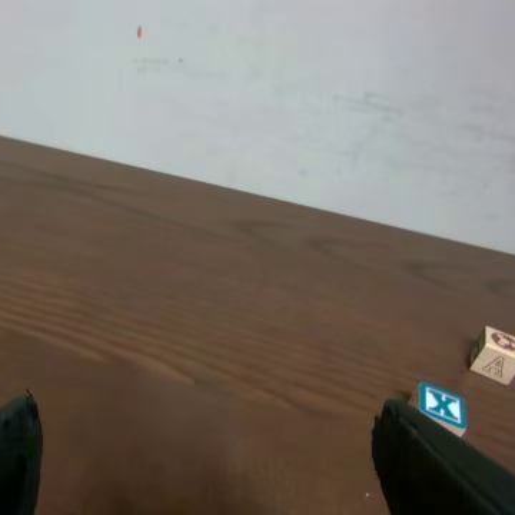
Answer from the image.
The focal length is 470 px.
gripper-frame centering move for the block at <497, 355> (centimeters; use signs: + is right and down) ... +23.0, +15.9
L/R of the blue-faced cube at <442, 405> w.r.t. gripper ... right
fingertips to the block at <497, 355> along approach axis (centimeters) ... 22.7
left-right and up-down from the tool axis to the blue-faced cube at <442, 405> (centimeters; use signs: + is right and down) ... +15.2, +14.7
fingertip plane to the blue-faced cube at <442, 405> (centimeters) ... 15.8
